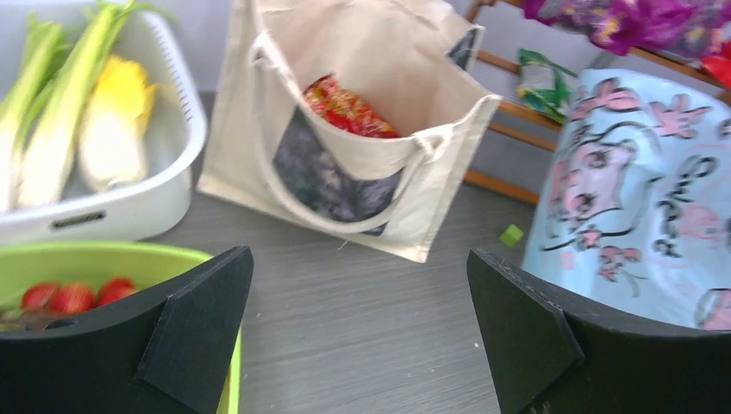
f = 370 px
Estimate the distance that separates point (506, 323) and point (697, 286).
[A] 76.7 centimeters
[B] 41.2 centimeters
B
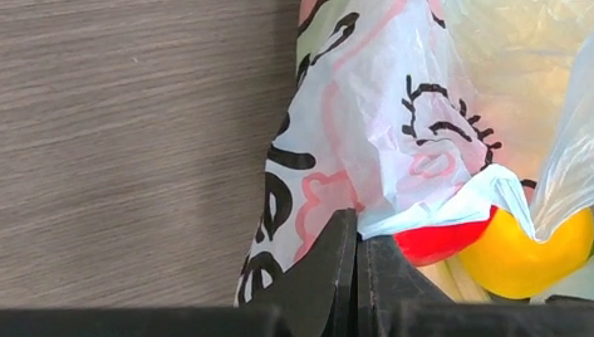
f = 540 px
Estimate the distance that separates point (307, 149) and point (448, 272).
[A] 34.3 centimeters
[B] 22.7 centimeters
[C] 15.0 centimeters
C
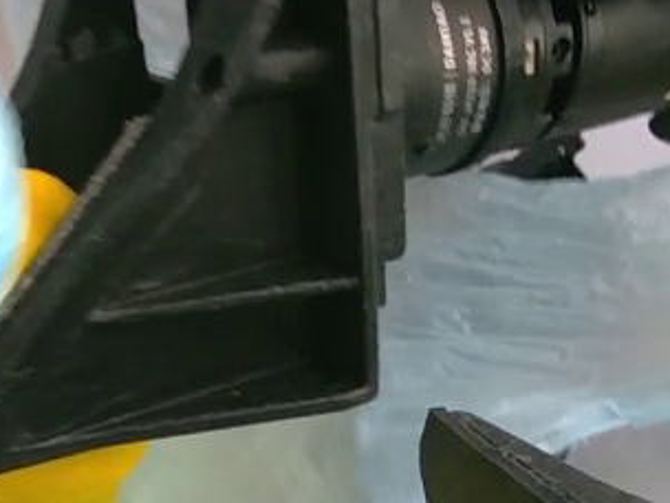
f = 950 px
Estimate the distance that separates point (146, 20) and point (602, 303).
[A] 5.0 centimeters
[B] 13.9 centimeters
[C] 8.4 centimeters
B
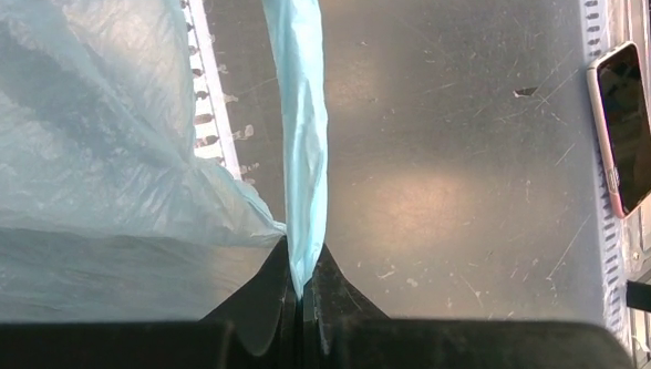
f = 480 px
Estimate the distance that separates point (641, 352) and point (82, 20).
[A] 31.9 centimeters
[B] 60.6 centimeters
B
